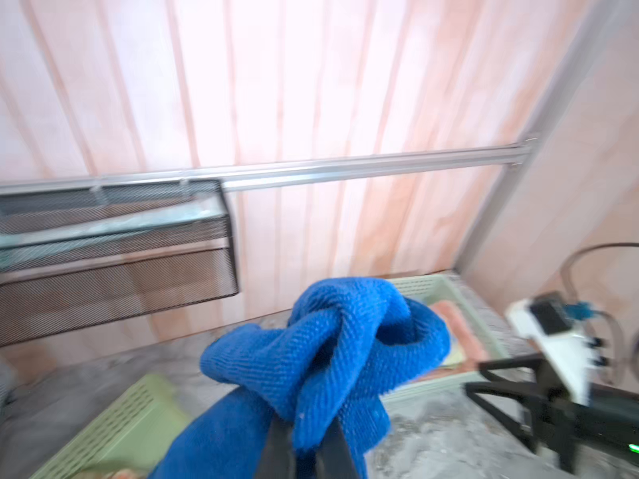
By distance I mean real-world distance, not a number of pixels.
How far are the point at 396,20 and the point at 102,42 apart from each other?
408 mm

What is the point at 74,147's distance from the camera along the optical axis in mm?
345

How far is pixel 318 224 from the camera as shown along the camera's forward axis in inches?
23.66

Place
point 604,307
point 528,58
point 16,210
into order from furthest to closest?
point 604,307 → point 528,58 → point 16,210

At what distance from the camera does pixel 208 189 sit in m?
0.390

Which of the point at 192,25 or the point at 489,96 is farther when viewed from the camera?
the point at 489,96

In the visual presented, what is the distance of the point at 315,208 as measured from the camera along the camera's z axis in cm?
57.4

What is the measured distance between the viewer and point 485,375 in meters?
0.362

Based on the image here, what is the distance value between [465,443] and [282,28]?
0.732m

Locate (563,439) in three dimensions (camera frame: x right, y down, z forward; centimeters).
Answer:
(22.5, 17.3, 25.7)

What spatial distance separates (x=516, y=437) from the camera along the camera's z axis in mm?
294

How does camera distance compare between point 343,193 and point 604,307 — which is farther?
point 604,307

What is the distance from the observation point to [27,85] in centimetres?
29.6

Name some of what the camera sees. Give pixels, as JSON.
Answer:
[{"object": "blue towel", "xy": [327, 352]}]

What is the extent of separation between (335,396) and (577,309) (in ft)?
1.095

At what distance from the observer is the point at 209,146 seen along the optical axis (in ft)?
1.370

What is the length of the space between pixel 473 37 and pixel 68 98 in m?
0.636

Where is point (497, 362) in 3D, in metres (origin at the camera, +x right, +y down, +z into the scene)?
(0.227, 0.148, 0.355)
